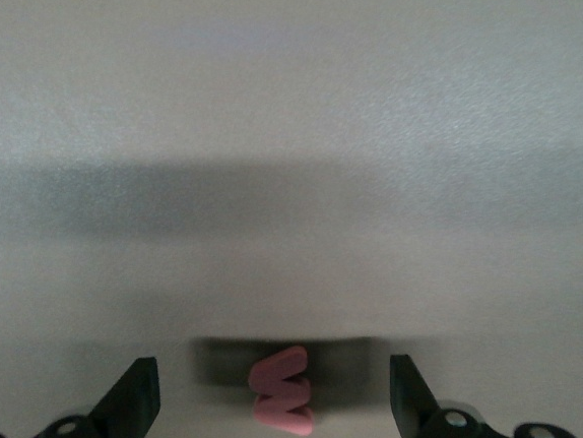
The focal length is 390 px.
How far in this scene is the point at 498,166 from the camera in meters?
0.150

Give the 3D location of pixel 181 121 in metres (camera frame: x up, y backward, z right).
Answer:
(0.038, -0.153, -0.043)

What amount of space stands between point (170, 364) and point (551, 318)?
15.9 centimetres

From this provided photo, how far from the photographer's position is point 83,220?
0.160m

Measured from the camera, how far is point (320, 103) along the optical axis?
0.492 feet

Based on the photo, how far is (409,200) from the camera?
0.504 ft

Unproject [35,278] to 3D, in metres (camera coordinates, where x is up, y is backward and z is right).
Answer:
(-0.025, -0.164, -0.106)

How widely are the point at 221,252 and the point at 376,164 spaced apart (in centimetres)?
7.1

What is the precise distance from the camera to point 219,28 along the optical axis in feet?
0.486

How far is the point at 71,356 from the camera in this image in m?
0.168

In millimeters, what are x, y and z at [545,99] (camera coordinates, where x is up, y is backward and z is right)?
(46, -146, 97)

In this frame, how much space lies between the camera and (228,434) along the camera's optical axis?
17.0cm

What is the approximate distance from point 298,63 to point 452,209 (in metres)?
0.082

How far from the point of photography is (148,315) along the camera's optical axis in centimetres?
16.4

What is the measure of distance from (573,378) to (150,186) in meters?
0.191

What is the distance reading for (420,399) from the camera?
115 mm

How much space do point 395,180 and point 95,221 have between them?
0.396ft

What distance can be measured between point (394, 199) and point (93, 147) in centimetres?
12.0
